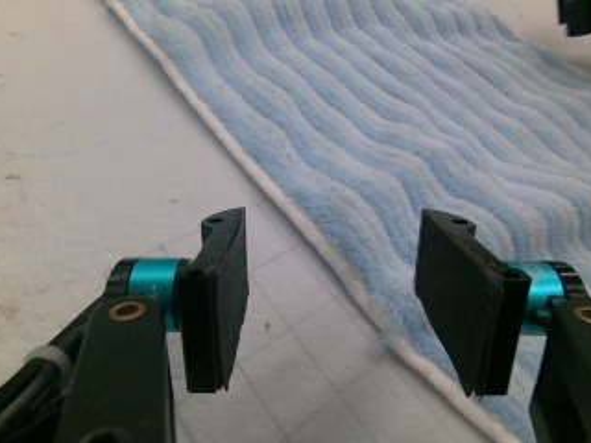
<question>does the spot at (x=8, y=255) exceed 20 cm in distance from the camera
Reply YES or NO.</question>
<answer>NO</answer>
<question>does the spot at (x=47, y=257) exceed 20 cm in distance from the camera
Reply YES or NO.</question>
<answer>NO</answer>
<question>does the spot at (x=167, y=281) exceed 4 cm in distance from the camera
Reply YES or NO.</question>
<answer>YES</answer>
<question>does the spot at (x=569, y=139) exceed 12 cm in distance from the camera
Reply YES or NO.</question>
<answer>YES</answer>
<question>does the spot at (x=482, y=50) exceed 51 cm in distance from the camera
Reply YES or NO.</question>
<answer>NO</answer>
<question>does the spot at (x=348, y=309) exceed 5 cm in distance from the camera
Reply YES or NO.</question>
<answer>YES</answer>
